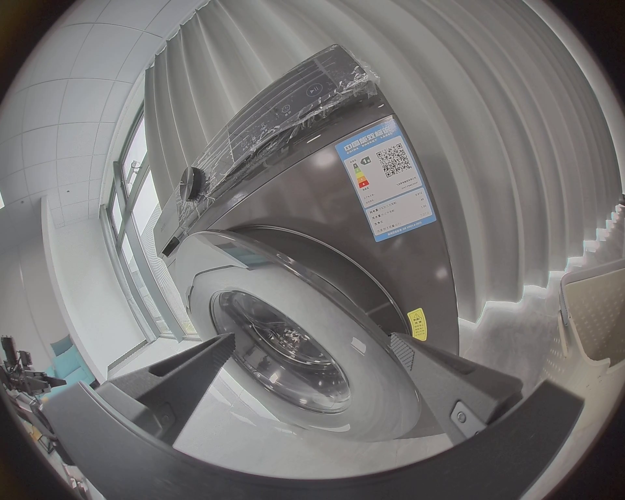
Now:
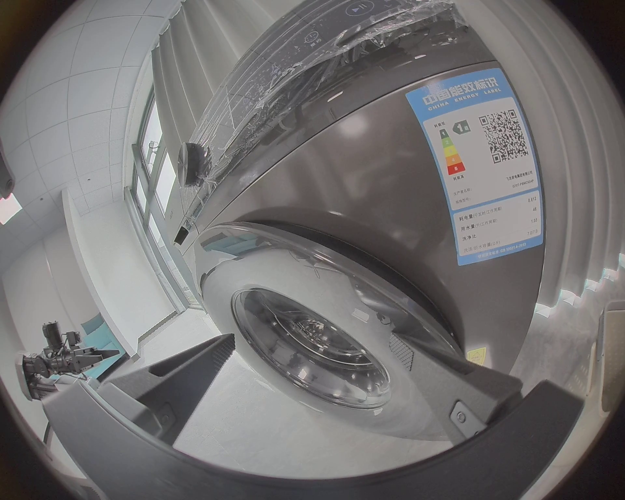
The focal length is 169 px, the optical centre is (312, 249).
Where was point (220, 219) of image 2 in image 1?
[214, 227]
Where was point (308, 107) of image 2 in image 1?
[282, 152]
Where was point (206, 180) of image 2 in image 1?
[206, 196]
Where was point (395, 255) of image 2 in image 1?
[336, 240]
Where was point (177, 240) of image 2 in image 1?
[165, 252]
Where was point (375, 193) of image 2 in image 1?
[319, 203]
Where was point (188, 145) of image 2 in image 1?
[193, 169]
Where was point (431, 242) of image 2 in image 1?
[356, 228]
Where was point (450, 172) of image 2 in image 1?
[360, 186]
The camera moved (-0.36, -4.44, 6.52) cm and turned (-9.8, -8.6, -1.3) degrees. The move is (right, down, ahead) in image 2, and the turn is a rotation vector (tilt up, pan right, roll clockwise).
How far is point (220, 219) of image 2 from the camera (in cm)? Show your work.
Match in image 1: (214, 227)
Lens distortion: too large to triangulate
Depth by eye ~ 19.3 cm
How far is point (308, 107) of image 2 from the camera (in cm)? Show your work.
Match in image 1: (282, 152)
Lens distortion: too large to triangulate
Depth by eye ~ 8.9 cm
